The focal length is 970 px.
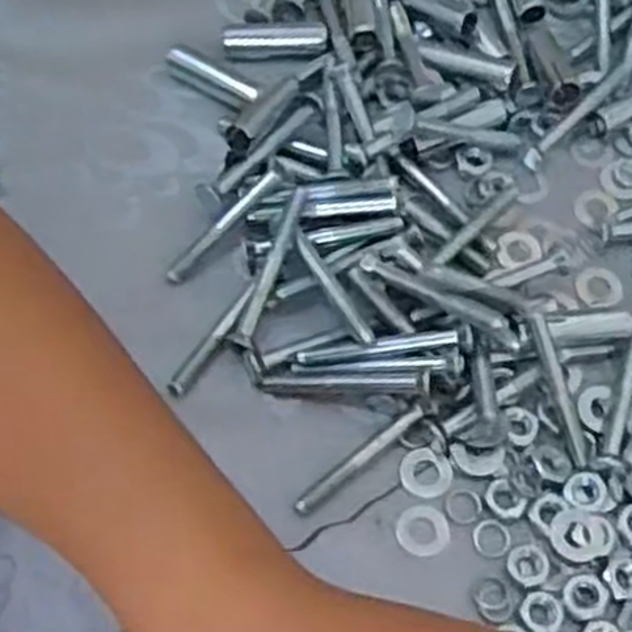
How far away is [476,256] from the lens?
1.119 ft

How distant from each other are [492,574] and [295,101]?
18.2 cm

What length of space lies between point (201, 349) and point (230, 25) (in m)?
0.136

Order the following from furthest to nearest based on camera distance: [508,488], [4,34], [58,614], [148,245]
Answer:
[4,34]
[148,245]
[508,488]
[58,614]

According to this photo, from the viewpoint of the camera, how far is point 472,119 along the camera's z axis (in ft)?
1.182

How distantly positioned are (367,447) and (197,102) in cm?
15.0

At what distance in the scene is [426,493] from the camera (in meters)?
0.307

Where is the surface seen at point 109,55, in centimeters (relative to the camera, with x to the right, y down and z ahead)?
(-7.9, -9.9, 37.6)

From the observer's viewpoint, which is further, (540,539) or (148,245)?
(148,245)

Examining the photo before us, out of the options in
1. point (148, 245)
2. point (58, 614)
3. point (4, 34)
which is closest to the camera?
point (58, 614)

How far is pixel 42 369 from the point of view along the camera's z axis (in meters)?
0.259

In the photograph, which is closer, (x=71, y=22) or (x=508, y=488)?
(x=508, y=488)

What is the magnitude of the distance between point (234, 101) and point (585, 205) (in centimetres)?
13.5

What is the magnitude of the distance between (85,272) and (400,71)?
0.142 m

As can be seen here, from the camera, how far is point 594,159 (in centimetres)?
37.6

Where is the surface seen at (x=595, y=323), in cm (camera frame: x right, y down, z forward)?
(9.2, 0.3, 32.3)

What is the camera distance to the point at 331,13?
1.270 ft

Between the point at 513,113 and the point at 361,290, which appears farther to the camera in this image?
the point at 513,113

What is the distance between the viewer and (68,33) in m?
0.380

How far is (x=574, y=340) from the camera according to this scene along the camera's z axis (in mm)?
323

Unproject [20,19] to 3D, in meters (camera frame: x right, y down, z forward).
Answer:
(-0.115, -0.115, 0.382)

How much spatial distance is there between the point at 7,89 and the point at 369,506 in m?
0.208

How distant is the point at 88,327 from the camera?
0.279m
